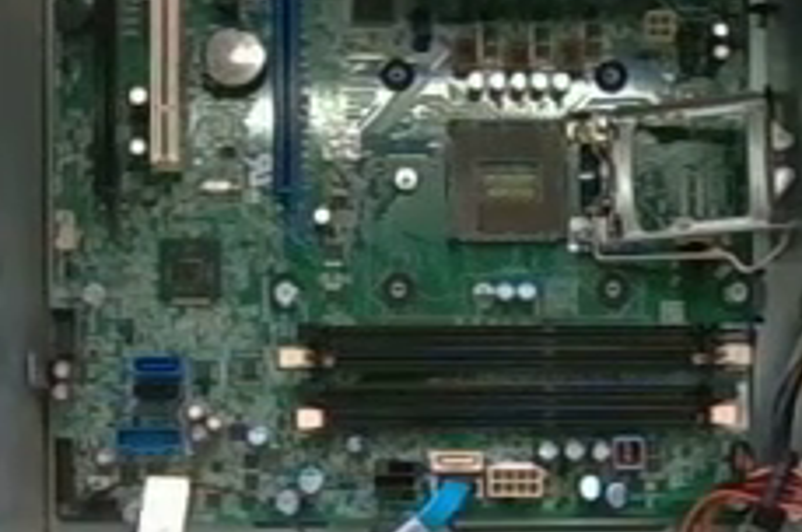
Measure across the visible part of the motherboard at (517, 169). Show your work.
Actual span ≈ 24.6 cm
Endpoints: (55, 166), (777, 171)
Span in the image = √((777 - 55)² + (171 - 166)²) = 722 px
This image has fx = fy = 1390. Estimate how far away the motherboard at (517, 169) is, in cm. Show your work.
Distance = focal length · actual span / span in the image = 1390 · 24.6 / 722 = 47.4 cm
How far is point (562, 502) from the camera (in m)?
0.484
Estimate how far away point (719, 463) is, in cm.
48.7
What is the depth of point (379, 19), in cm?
48.1
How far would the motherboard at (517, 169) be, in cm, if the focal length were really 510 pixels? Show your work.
Distance = focal length · actual span / span in the image = 510 · 24.6 / 722 = 17.4 cm
